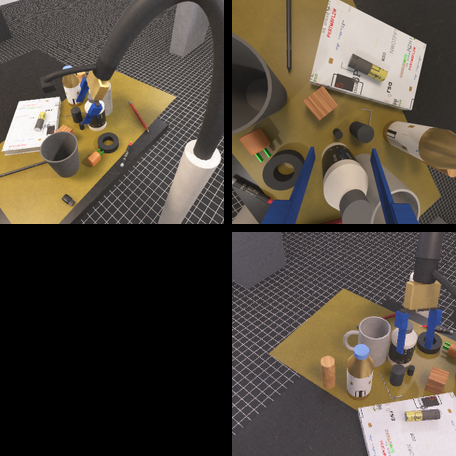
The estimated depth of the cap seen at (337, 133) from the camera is 0.186 m.
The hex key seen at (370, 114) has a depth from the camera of 0.224 m.
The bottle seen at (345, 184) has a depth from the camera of 0.114 m.
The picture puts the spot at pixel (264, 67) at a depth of 0.091 m.
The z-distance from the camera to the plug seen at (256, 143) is 0.154 m.
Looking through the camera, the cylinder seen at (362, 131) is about 0.173 m away.
